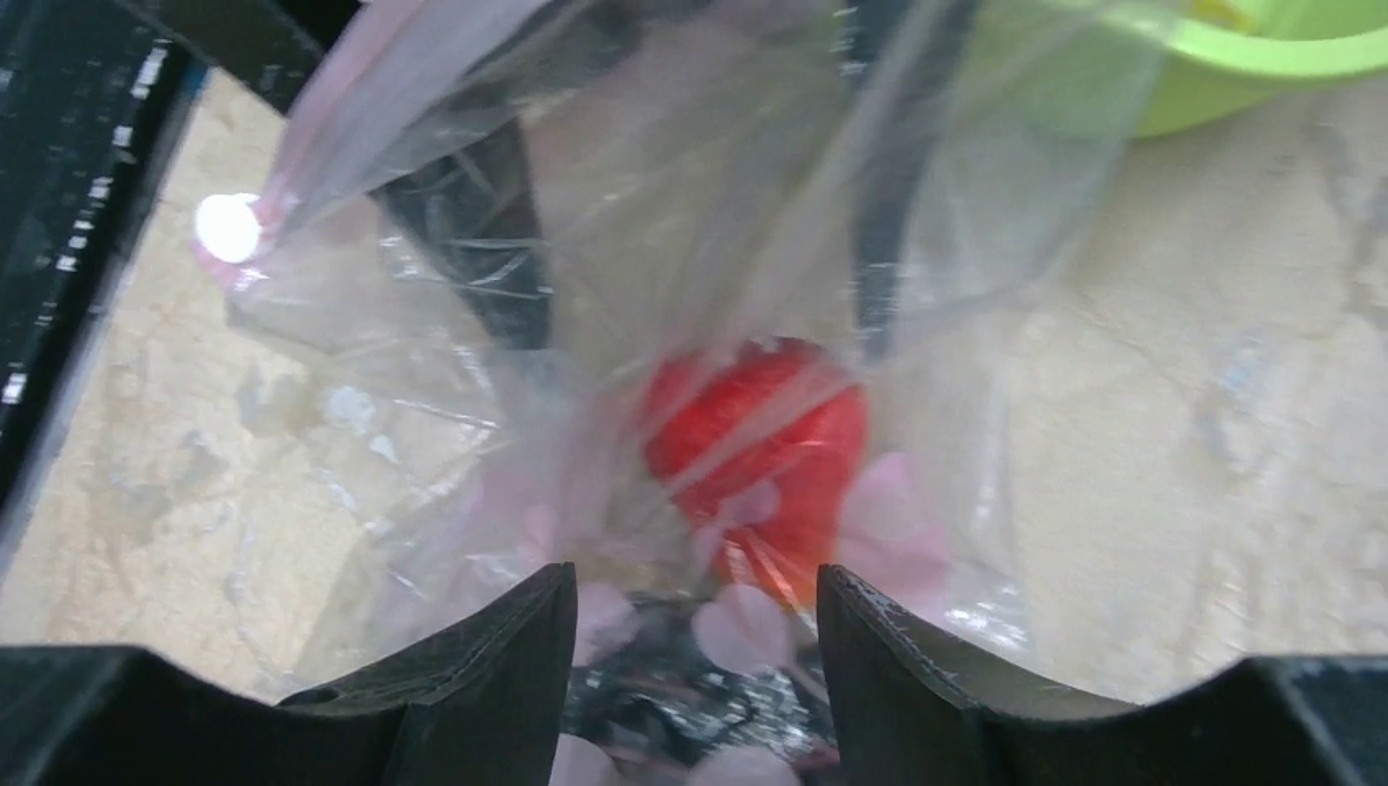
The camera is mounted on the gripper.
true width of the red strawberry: 55 millimetres
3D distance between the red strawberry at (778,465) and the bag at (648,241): 88 millimetres
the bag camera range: 230 millimetres
